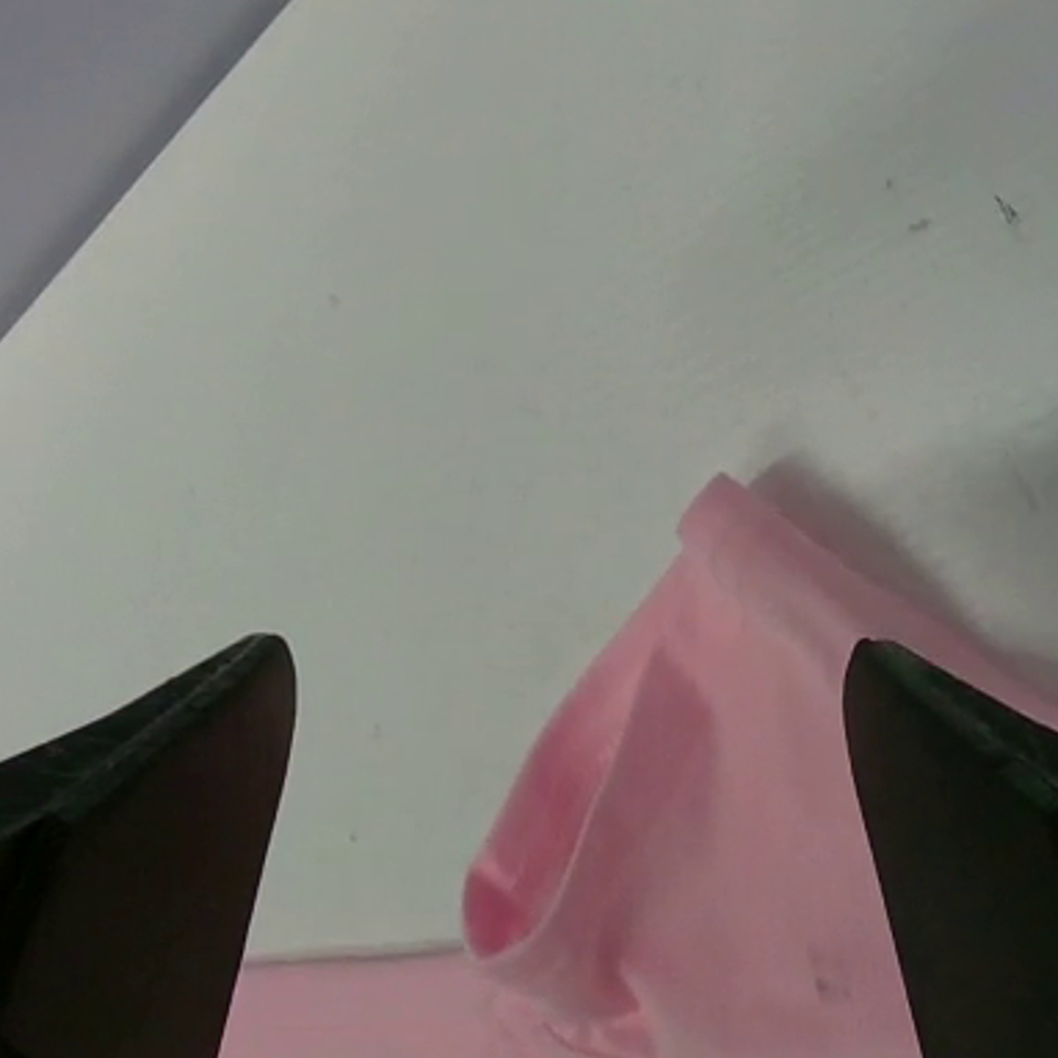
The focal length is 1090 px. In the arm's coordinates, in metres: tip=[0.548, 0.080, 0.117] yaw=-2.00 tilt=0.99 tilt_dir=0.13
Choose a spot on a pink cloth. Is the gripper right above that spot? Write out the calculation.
Pink cloth: pixel (675, 1001)
Where the gripper would land: (865, 564)
Offset right in the picture ≈ -0.045 m
Offset up in the picture ≈ -0.112 m
Picture right, in the arm's axes = (cos(yaw), sin(yaw)) = (cos(-2.00), sin(-2.00)) = (-0.416, -0.909)
Picture up, in the arm's axes = (-sin(yaw), cos(yaw)) = (0.909, -0.416)
Move = offset right × picture right + offset up × picture up = -0.045 × (-0.416, -0.909) + (-0.112) × (0.909, -0.416) = (-0.083, 0.087) m
New position = tip + move = (0.548, 0.080) + (-0.083, 0.087) = (0.465, 0.167) m
Length of the move = √((-0.083)² + 0.087²) = 0.120 m
Lined up (within 0.02 m)? 0.120 ≥ 0.02, so no
